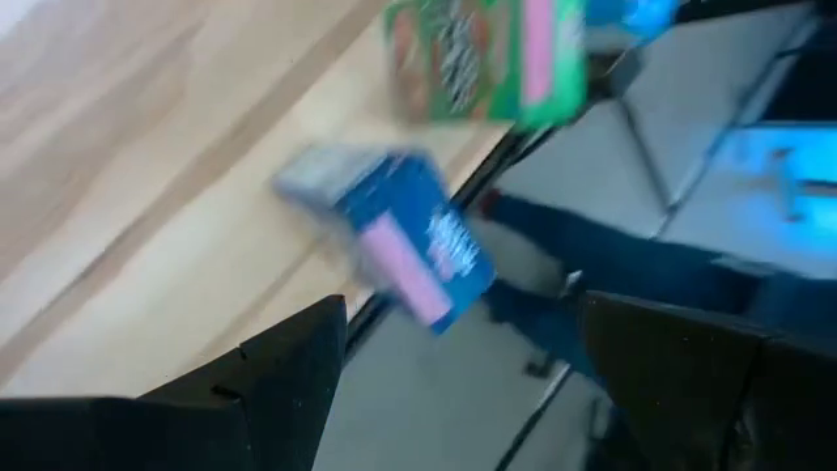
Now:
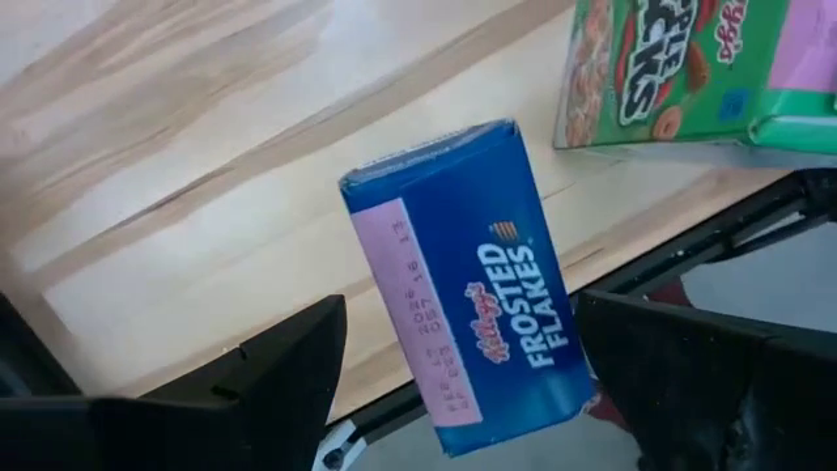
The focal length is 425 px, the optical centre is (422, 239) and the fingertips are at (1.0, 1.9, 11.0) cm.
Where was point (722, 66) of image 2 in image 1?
[500, 80]
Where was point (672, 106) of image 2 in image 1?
[480, 101]
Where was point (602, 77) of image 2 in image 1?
[420, 77]
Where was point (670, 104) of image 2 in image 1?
[478, 99]
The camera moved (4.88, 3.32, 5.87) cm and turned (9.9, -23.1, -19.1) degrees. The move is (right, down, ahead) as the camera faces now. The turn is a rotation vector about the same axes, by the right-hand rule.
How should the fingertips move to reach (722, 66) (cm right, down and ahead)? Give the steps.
In image 1: (500, 80)
Lens distortion: small
Without the rotation = (500, 80) rotated by (-9.9, 23.1, 19.1) degrees = (738, 206)
Parallax in y = 206 - 66 = 140 px
Pixels from centre = 206 - 239 = -33 px
Depth = (focal length * move down - pixels from centre * move ahead) / parallax = (425 * 3.32 - (-33) * 5.87) / 140 = (1411 - (-193.71)) / 140 = 1604.71 / 140 = 11.5 cm
Right of the camera: about 8.3 cm
Down from the camera: about -4.7 cm
Offset = (right, down, depth) - fingertips = (8.3, -4.7, 11.5) - (1.0, 1.9, 11.0) = (7.3, -6.6, 0.5) cm
If I closed now, would that point be between the fingertips? no
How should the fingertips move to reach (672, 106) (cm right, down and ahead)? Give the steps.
In image 1: (480, 101)
Lens distortion: small
Without the rotation = (480, 101) rotated by (-9.9, 23.1, 19.1) degrees = (705, 223)
Parallax in y = 223 - 106 = 117 px
Pixels from centre = 223 - 239 = -16 px
Depth = (focal length * move down - pixels from centre * move ahead) / parallax = (425 * 3.32 - (-16) * 5.87) / 117 = (1411 - (-93.92)) / 117 = 1504.92 / 117 = 12.9 cm
Right of the camera = (x - centre x) * depth / focal length = (672 - 422) * 12.9 / 425 = 7.6 cm
Down from the camera = (y - centre y) * depth / focal length = (106 - 239) * 12.9 / 425 = -4.0 cm
Offset = (right, down, depth) - fingertips = (7.6, -4.0, 12.9) - (1.0, 1.9, 11.0) = (6.6, -5.9, 1.9) cm
If I closed now, would that point be between the fingertips? no
